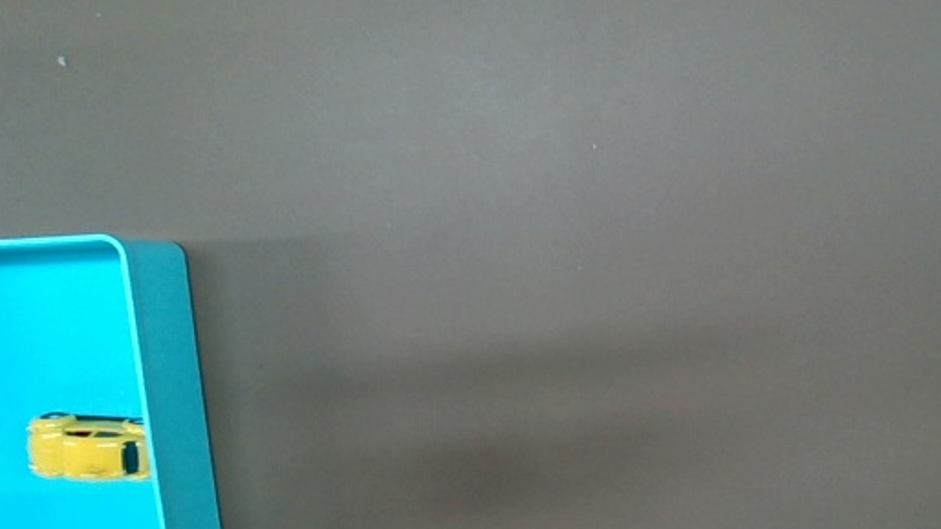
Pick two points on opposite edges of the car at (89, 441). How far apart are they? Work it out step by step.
Real span ≈ 5.0 cm
Edges: (89, 416), (89, 480)
Span in pixels = 480 - 416 = 64 px
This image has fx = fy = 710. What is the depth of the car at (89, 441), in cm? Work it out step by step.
Distance = focal length × real span / span in pixels = 710 × 5.0 / 64 = 55.5 cm
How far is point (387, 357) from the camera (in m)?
0.563
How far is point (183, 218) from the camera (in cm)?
54.1
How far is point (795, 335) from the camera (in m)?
0.567
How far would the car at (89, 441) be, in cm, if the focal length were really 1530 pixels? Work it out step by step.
Distance = focal length × real span / span in pixels = 1530 × 5.0 / 64 = 119.5 cm
